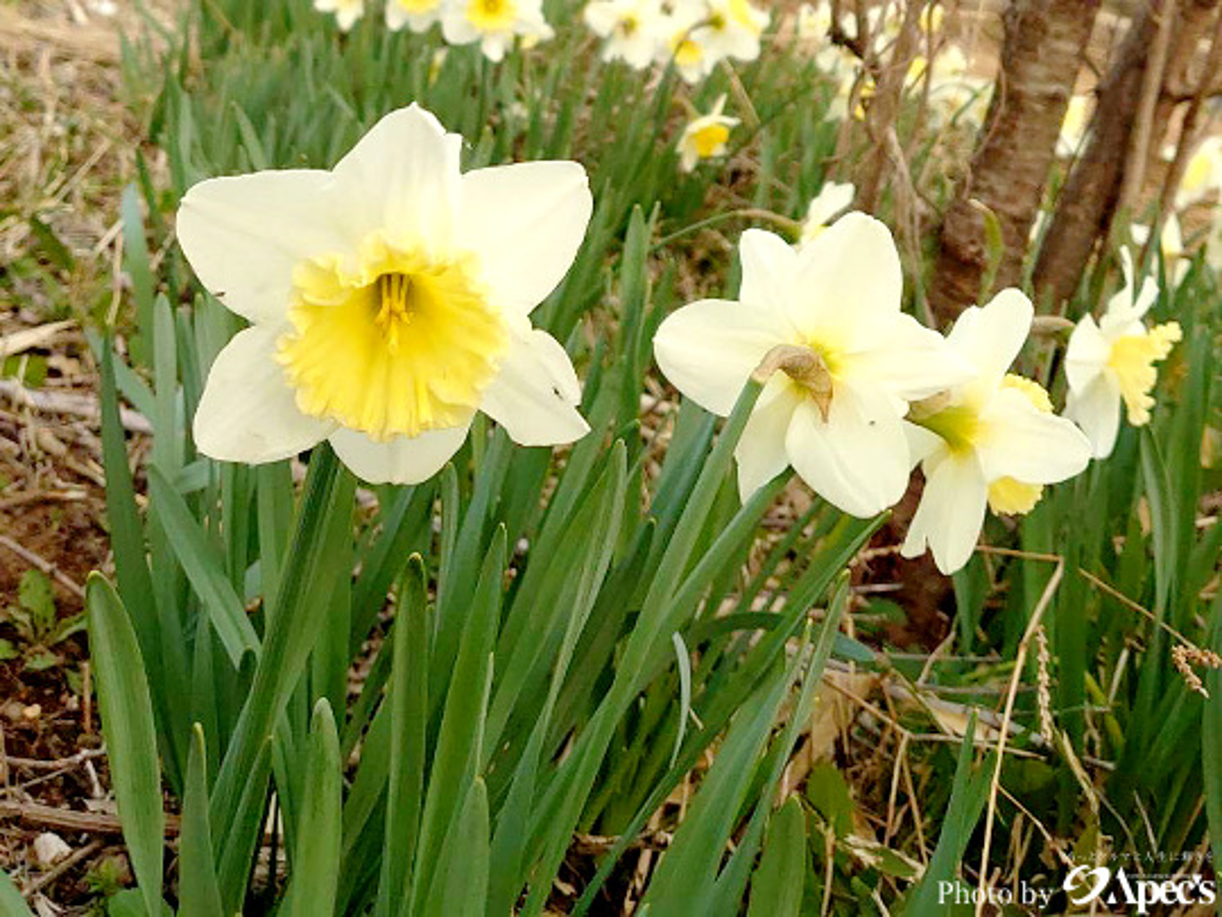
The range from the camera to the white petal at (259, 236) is forty-four centimetres.
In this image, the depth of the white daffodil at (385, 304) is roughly forty-five centimetres.
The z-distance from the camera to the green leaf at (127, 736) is forty-six centimetres.
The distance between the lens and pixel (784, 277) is fifty-one centimetres.
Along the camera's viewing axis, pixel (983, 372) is fifty-three centimetres out.
